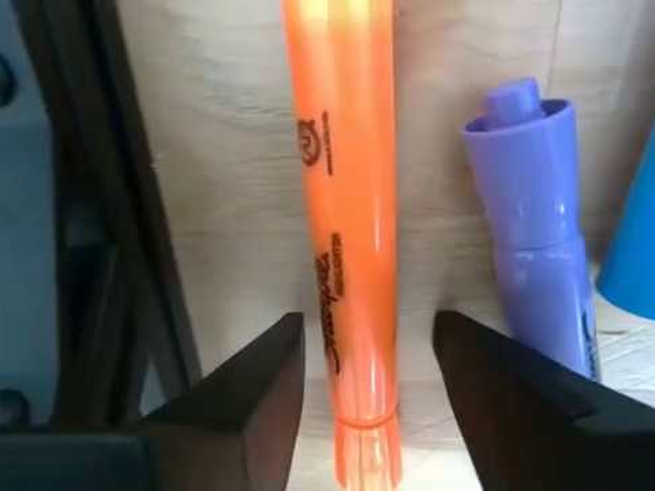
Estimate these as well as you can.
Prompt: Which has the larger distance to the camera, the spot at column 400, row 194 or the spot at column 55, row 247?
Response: spot at column 400, row 194

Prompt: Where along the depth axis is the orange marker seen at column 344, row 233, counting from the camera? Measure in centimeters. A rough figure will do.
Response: 8

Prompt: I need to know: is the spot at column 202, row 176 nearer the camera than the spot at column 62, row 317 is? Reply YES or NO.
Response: NO

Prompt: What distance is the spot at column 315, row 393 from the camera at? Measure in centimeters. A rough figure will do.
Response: 11

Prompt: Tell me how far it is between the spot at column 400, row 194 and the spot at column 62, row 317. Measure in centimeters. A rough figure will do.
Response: 6

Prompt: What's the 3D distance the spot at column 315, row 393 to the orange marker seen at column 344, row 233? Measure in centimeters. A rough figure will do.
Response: 5

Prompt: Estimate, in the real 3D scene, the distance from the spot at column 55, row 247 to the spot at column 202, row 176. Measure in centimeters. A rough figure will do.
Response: 3

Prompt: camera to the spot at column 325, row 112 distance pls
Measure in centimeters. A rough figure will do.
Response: 7

